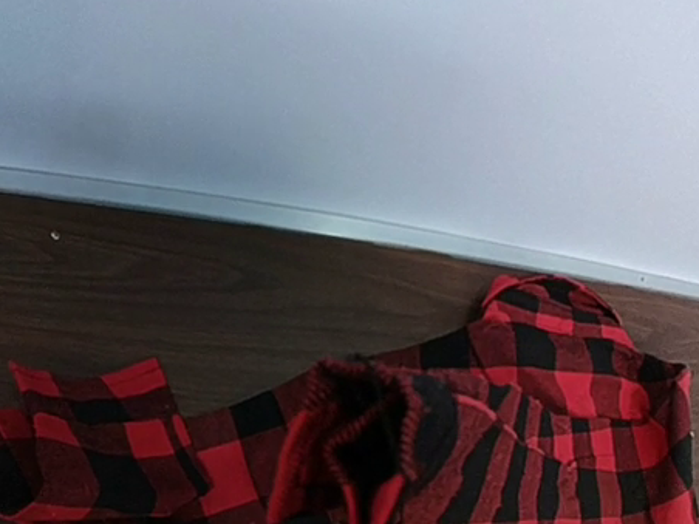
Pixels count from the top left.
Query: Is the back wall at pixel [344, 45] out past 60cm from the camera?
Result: nope
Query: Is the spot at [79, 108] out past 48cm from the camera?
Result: nope
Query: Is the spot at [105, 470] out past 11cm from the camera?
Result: yep
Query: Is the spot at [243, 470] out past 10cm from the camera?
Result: yep
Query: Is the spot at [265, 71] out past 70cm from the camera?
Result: nope
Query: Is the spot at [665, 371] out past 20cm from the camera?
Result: yep
